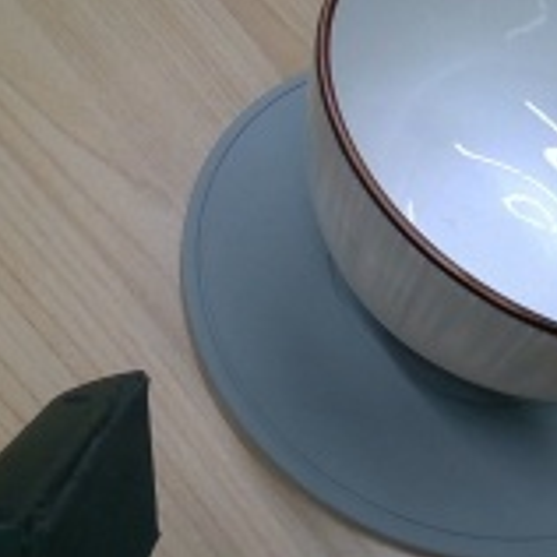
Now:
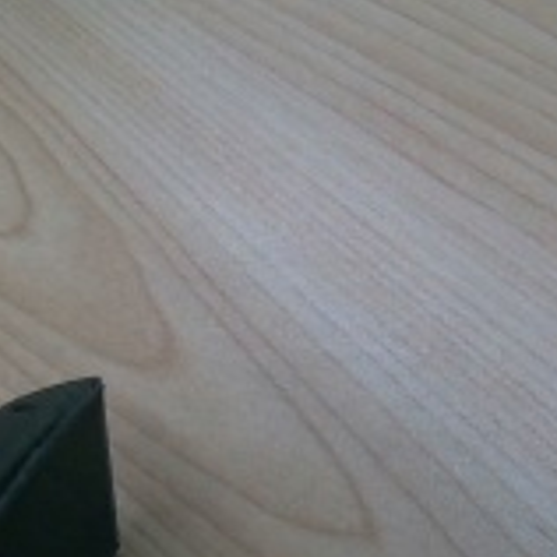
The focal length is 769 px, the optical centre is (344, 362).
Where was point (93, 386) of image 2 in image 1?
on the gripper
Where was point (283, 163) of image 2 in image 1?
out of view
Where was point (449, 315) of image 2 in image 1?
out of view
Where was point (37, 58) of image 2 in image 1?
out of view
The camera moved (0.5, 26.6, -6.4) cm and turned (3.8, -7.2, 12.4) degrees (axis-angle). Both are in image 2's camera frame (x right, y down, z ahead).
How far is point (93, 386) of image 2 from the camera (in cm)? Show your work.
Match in image 1: it moves with the camera, so can't triangulate
Depth ≈ 8.4 cm
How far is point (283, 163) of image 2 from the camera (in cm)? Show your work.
Match in image 1: out of view, so can't triangulate
Depth ≈ 13.4 cm
